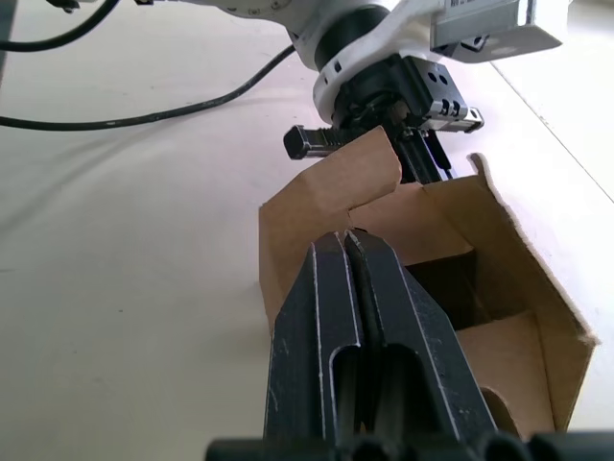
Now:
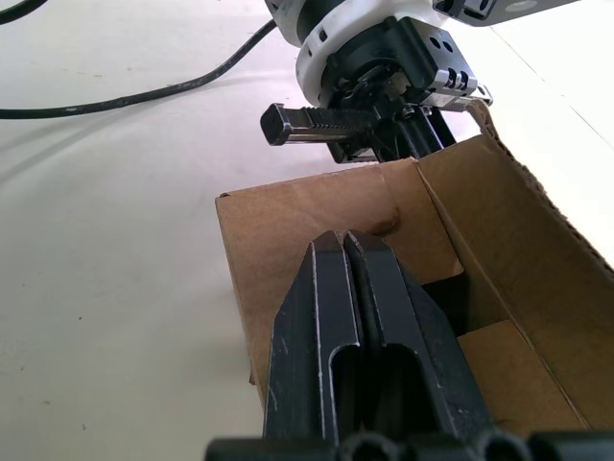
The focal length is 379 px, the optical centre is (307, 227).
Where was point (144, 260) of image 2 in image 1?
[179, 260]
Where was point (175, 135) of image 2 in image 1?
[200, 150]
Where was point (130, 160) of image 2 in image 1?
[163, 172]
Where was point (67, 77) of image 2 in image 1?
[103, 94]
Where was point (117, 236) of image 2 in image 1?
[155, 238]
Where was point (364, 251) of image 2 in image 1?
on the gripper
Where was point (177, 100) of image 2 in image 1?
[202, 117]
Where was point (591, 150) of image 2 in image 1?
[563, 169]
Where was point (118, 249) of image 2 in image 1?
[156, 249]
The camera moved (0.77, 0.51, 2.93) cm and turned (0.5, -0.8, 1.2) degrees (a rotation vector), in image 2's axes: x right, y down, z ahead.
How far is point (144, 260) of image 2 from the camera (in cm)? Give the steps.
Same point in image 1: (179, 260)
Lens distortion: small
Corrected for the turn = (179, 260) rotated by (-0.5, 0.8, -1.2) degrees = (186, 266)
Parallax in x = 186 - 144 = 42 px
Pixels from centre = 186 - 307 = -121 px
Depth = (focal length · move right - pixels from centre · move ahead) / parallax = (379 · 0.77 - (-121) · 2.93) / 42 = (291.83 - (-354.53)) / 42 = 646.36 / 42 = 15.4 cm
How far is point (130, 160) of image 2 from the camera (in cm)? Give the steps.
Same point in image 1: (163, 172)
Lens distortion: small
Corrected for the turn = (163, 172) rotated by (-0.5, 0.8, -1.2) degrees = (168, 179)
Parallax in x = 168 - 130 = 38 px
Pixels from centre = 168 - 307 = -139 px
Depth = (focal length · move right - pixels from centre · move ahead) / parallax = (379 · 0.77 - (-139) · 2.93) / 38 = (291.83 - (-407.27)) / 38 = 699.1 / 38 = 18.4 cm
